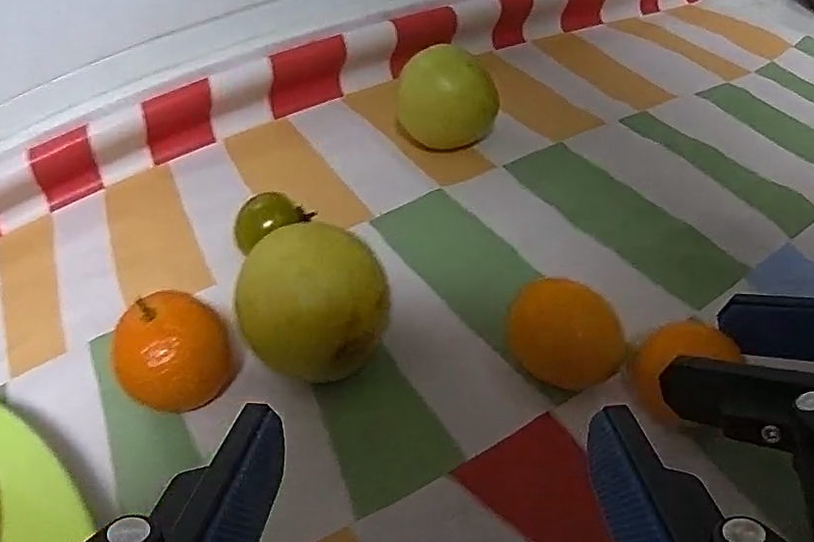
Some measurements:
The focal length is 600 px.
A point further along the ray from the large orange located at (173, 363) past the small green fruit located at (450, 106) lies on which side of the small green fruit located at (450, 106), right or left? right
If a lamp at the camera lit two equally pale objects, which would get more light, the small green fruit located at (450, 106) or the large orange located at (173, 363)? the large orange
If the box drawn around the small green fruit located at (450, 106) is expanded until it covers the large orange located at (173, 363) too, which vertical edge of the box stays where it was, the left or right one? right
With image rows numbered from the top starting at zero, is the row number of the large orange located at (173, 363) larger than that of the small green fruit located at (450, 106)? yes
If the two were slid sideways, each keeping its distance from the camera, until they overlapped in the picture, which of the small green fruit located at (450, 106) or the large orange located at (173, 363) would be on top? the large orange
